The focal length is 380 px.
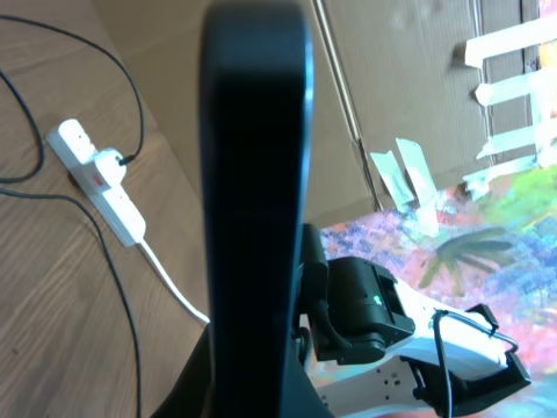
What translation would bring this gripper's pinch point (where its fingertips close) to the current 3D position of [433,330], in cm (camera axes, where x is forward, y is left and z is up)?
(27.9, -15.7, -8.4)

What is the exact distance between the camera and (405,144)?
3.164 ft

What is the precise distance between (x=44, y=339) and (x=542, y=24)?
1086 mm

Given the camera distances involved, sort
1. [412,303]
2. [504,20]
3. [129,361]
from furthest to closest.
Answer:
[504,20] > [129,361] > [412,303]

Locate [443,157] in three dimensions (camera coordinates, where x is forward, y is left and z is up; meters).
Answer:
(0.992, -0.421, 0.132)

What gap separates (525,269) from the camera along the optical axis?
120.8 cm

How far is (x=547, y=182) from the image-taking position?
1054 millimetres

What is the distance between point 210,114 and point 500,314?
4.947 feet

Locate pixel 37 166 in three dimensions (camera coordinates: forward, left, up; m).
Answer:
(0.454, 0.304, 0.053)

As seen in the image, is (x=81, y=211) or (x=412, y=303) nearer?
(x=412, y=303)

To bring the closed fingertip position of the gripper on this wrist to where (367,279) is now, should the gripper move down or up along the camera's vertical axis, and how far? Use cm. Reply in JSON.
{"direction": "down", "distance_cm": 2.6}

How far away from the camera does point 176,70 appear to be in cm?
84.8

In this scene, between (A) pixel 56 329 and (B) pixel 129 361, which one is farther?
(B) pixel 129 361

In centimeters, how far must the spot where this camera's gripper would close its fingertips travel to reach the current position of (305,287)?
20.6

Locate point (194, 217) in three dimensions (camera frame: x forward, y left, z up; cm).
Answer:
(91.0, 20.6, -2.1)

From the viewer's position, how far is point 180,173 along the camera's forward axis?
0.923 metres

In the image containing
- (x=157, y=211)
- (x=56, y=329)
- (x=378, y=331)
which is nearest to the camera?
(x=378, y=331)

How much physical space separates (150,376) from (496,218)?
1005 millimetres

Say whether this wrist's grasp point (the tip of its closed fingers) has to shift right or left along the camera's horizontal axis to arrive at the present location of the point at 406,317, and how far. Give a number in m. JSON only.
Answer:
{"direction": "right", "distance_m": 0.118}

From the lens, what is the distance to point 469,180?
1033mm

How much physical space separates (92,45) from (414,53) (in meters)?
0.681

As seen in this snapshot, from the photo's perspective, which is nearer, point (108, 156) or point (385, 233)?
point (108, 156)

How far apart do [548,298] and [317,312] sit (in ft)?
4.279

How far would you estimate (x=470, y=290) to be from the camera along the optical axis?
1.237 meters

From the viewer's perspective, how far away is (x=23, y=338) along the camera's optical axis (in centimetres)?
35.6

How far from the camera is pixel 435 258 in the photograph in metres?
1.162

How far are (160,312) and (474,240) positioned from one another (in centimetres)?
93.0
